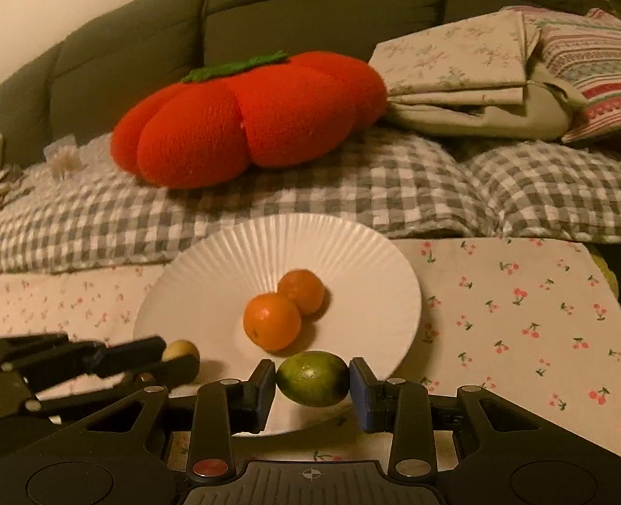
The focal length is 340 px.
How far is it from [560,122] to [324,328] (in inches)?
16.36

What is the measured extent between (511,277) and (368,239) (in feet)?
0.427

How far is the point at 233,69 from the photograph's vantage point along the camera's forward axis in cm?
37.4

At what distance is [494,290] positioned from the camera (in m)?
0.259

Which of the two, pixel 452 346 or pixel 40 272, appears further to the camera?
pixel 40 272

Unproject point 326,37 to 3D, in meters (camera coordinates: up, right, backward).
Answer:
(0.488, 0.033, -0.675)

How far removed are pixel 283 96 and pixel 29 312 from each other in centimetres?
40.5

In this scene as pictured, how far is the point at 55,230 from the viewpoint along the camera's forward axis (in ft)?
1.275

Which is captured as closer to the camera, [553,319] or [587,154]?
[553,319]

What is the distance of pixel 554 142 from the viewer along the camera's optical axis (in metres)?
0.379

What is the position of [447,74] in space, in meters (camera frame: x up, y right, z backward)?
(0.255, 0.191, -0.416)

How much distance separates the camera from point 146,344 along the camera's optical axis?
19.0cm

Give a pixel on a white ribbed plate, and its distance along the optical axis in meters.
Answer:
(229, 278), 0.297 meters

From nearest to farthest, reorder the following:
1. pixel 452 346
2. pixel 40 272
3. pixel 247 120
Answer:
pixel 452 346 → pixel 247 120 → pixel 40 272

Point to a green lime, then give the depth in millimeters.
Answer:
(313, 378), 127 millimeters

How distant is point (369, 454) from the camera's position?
0.176 m

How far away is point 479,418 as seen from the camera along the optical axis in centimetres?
6.7

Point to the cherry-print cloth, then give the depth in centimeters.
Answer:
(521, 325), 22.8 centimeters

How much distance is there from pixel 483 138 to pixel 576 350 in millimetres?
351

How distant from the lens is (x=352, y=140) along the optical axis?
422 mm
